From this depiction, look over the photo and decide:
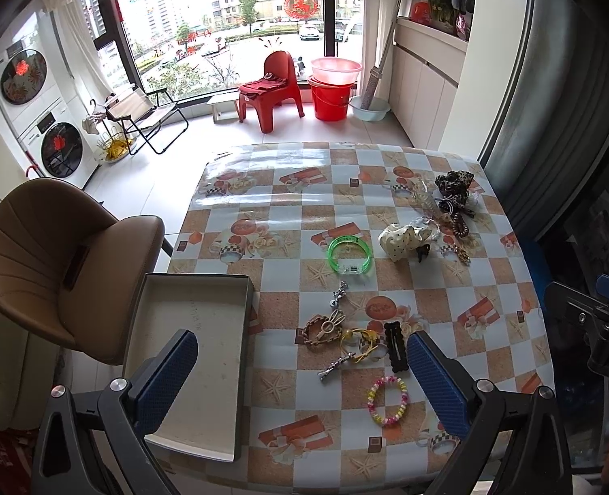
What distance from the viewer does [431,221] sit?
490 mm

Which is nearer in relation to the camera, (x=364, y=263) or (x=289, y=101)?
(x=364, y=263)

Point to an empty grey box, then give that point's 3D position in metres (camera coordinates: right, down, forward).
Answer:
(211, 374), at (-0.145, 0.197, 0.335)

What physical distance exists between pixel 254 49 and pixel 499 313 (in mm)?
2318

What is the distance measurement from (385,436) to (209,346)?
0.310 meters

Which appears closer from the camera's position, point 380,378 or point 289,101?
point 380,378

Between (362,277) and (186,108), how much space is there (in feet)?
7.795

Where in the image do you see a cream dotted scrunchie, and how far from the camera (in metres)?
[399, 238], 0.404 metres

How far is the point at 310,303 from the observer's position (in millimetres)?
405

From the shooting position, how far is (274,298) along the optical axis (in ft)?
1.350

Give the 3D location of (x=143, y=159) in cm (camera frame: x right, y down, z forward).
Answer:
(-135.8, -76.1, 170.9)

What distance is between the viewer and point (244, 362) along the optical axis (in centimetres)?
34.0

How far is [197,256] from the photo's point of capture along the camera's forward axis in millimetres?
464

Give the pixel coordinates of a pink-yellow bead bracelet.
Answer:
(388, 401)

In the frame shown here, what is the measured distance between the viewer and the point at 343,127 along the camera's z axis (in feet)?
5.705

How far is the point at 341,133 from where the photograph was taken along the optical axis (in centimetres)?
168.6

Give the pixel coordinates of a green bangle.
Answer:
(351, 254)

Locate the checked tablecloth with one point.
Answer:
(318,210)

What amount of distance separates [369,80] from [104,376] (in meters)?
2.552

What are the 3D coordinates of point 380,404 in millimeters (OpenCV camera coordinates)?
(114, 232, 306)

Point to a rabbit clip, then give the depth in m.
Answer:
(322, 329), 0.370 m

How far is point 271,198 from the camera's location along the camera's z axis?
0.539 meters

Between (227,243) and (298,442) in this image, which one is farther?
(227,243)
